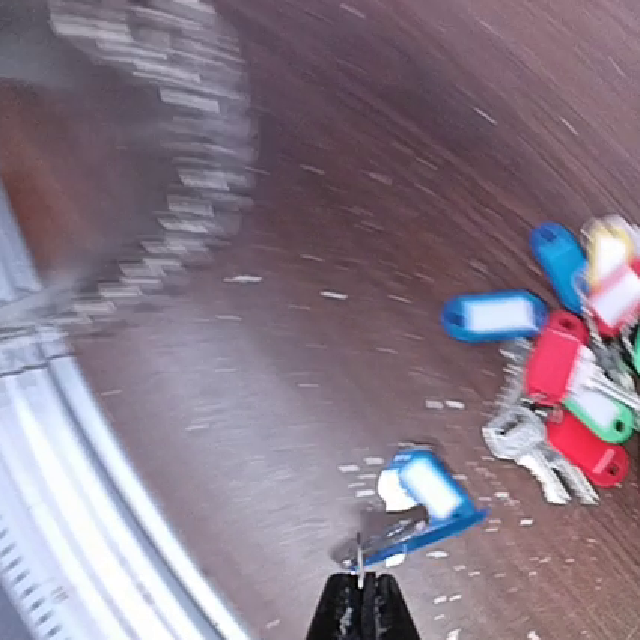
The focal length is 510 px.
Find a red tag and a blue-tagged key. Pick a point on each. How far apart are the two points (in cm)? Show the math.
Red tag: pixel (604, 461), depth ≈ 21.8 cm
Blue-tagged key: pixel (509, 313), depth ≈ 24.0 cm
Gap across the image ≈ 8.3 cm
Depth gap = 24.0 − 21.8 = 2.2 cm
Total distance = √(gap across the image² + depth gap²) = √(8.3² + 2.2²) = 8.6 cm
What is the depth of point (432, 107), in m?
0.271
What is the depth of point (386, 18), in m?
0.289
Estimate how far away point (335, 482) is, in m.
0.248
